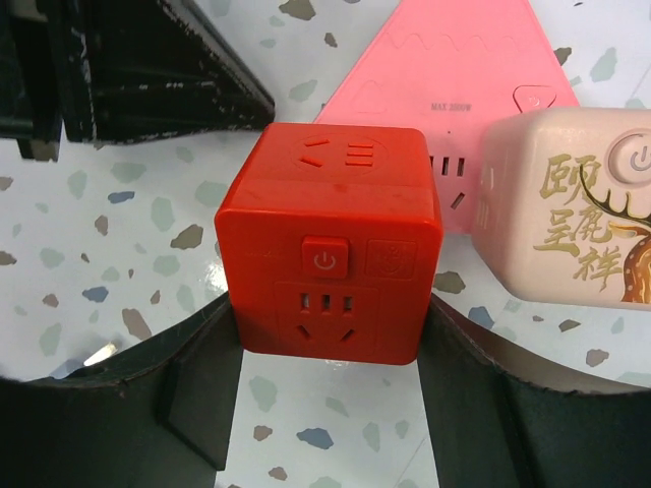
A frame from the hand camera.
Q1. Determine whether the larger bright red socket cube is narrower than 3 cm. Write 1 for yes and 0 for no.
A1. 0

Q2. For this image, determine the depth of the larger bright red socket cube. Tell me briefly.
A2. Looks like 10.1 cm.

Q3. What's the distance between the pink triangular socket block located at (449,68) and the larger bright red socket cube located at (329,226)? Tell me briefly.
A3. I get 9.9 cm.

